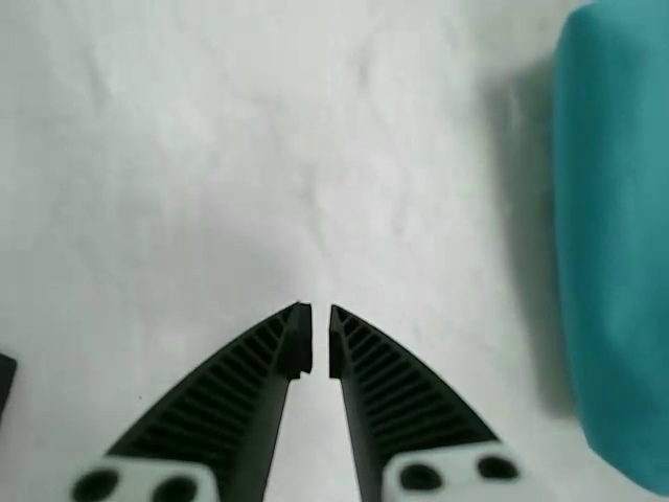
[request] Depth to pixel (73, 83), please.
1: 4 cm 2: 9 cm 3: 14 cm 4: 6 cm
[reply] 3: 14 cm
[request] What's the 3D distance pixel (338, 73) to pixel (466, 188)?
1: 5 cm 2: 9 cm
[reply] 1: 5 cm
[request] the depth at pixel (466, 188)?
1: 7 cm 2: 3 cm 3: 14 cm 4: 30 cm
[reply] 3: 14 cm
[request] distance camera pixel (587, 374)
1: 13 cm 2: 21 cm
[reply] 1: 13 cm
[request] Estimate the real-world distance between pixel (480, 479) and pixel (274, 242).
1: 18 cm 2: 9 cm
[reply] 2: 9 cm
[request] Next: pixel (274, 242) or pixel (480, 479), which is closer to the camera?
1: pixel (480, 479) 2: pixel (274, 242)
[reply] 1: pixel (480, 479)
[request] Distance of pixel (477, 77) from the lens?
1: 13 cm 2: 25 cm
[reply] 1: 13 cm
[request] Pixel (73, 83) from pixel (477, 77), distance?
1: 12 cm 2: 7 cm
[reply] 1: 12 cm
